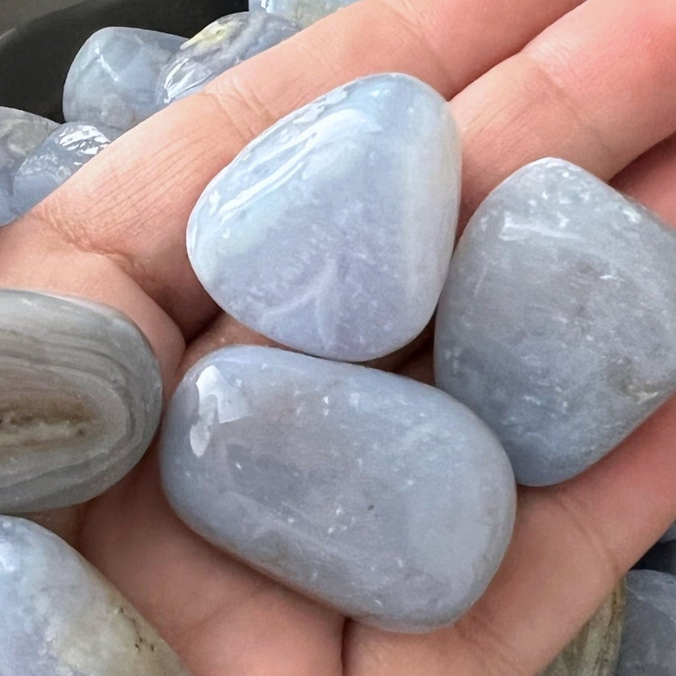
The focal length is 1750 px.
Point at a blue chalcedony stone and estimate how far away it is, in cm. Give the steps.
Position in the image: (340, 484)
Endpoints: (170, 408), (502, 553)
Span in the image = sqrt((502 - 170)^2 + (553 - 408)^2) = 362 px
True span ≈ 4.9 cm
Distance from the camera = focal length * true span / span in the image = 1750 * 4.9 / 362 = 23.7 cm
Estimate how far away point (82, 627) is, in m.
0.223
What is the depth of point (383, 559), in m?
0.234
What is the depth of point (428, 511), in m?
0.234
